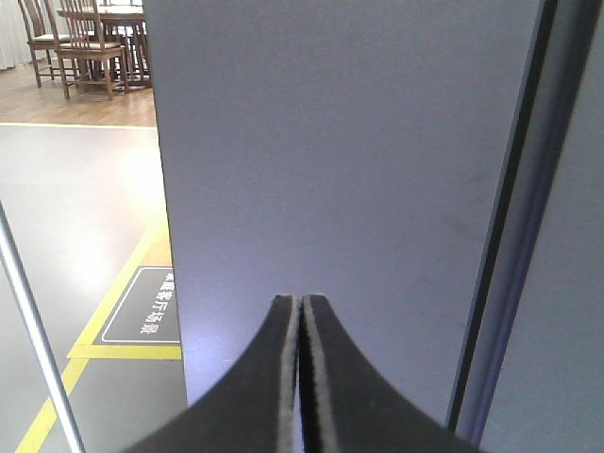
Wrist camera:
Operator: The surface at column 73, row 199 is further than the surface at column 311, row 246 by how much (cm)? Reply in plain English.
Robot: Estimated 186.3 centimetres.
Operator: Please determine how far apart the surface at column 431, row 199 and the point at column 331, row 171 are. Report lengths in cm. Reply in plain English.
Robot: Approximately 12.6 centimetres.
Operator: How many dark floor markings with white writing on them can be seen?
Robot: There is one dark floor marking with white writing.
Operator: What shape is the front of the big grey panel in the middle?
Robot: Roughly rectangular
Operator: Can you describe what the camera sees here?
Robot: A large, flat grey panel fills much of the view, with another grey surface beside it on the right. To the left is a grey floor with yellow lines and a dark marked area with writing, and wooden furniture stands in the background. Dark gripper parts reach up from the bottom edge.
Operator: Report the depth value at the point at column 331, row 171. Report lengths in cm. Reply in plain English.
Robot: About 53.5 centimetres.
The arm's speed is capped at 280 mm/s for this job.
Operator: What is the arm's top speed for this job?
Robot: 280 mm/s
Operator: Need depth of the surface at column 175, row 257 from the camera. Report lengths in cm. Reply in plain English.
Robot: About 58.3 centimetres.
